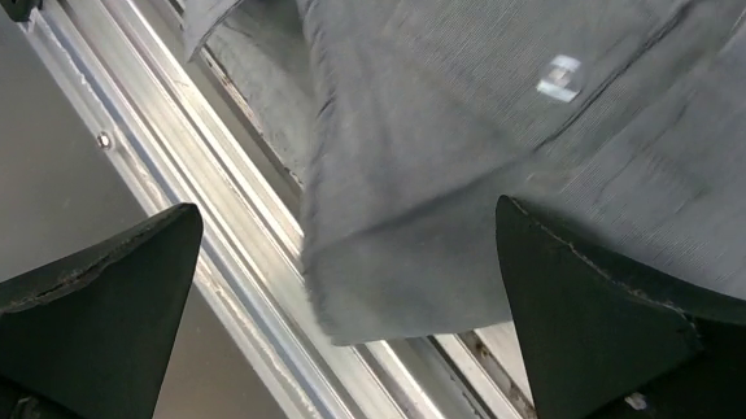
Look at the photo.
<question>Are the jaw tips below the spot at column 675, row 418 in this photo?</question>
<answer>no</answer>
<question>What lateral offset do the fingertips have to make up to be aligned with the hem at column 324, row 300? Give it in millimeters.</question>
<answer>10 millimetres to the left</answer>
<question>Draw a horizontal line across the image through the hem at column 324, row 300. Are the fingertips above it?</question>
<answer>yes</answer>
